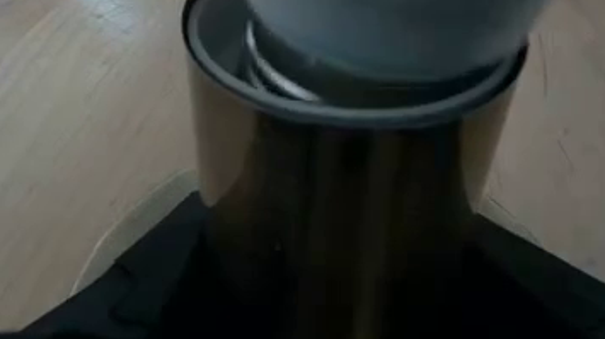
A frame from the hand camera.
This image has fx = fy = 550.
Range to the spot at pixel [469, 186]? Depth: 3in.
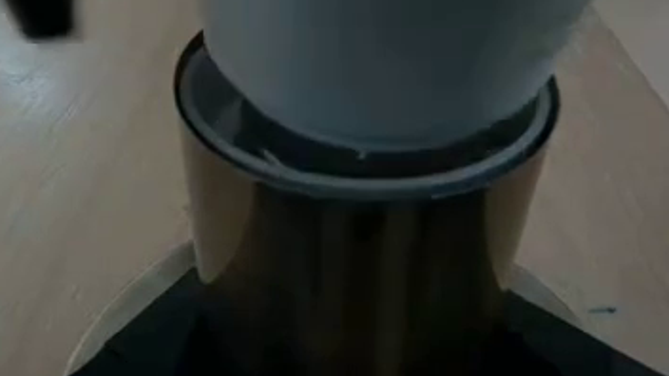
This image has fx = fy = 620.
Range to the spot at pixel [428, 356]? Depth: 3in.
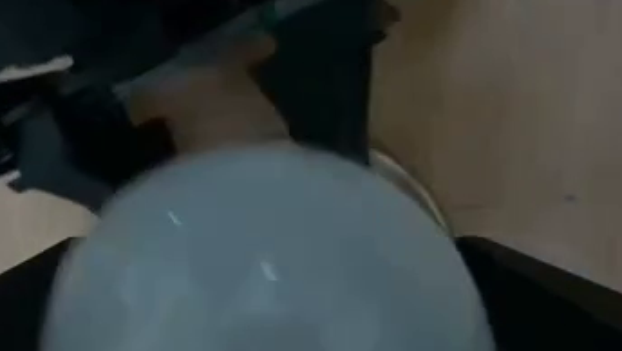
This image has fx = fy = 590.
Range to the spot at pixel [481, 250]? Depth: 4in.
